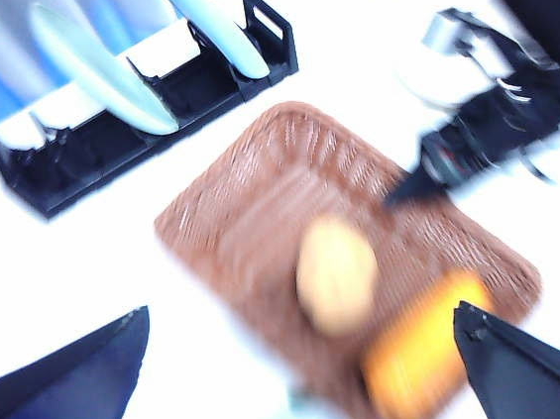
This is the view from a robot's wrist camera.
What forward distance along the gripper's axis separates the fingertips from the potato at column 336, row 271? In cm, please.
The potato at column 336, row 271 is 25.6 cm ahead.
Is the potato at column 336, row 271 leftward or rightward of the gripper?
I'm going with right.
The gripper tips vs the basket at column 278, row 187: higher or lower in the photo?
The gripper tips are lower in the photo.
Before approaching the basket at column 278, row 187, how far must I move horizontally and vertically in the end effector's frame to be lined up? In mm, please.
It's 31 mm left and 72 mm down.
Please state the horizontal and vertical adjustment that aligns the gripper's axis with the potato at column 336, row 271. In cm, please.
Shift 3.0 cm right and 11.1 cm down.
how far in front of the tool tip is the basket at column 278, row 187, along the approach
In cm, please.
Estimated 40.6 cm.
